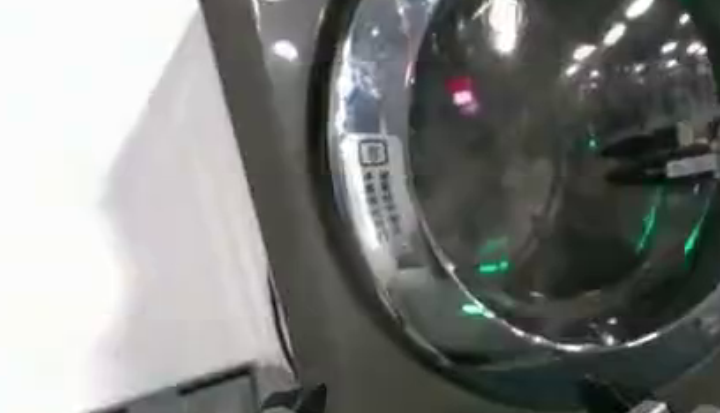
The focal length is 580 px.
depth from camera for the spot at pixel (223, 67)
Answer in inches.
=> It's about 23.3 in away.
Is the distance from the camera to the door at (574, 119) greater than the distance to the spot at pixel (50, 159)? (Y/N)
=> N
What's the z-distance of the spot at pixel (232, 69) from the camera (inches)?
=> 23.1 in, roughly.
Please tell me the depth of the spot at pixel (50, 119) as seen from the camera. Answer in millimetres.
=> It's 1501 mm away.
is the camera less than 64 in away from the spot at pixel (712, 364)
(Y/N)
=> Y
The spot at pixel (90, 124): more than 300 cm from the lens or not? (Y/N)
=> N
